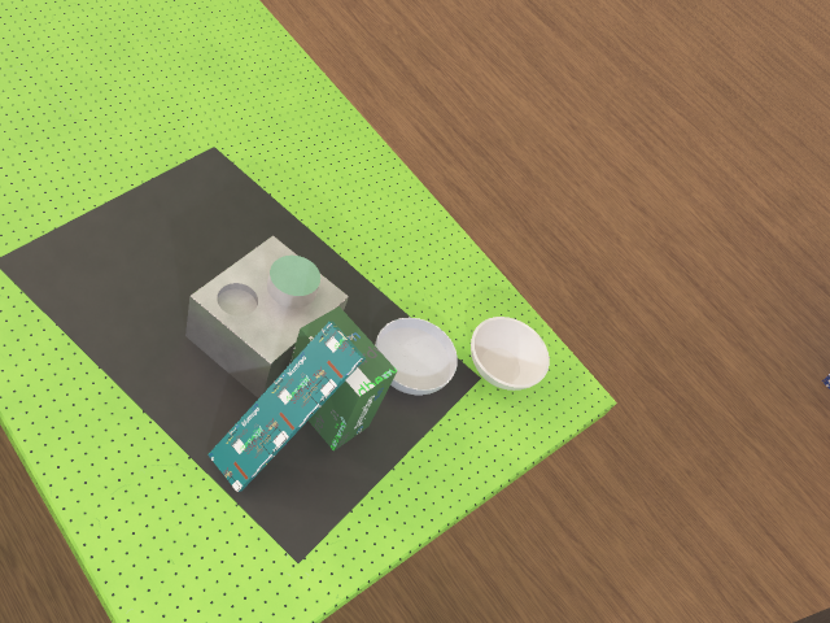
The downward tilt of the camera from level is 51 deg.
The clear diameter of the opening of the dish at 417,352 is 8 centimeters.
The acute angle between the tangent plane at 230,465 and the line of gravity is 41 deg.
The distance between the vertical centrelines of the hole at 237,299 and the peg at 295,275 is 5 centimeters.
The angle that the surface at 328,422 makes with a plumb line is 0 deg.
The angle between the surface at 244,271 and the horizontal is 0 deg.
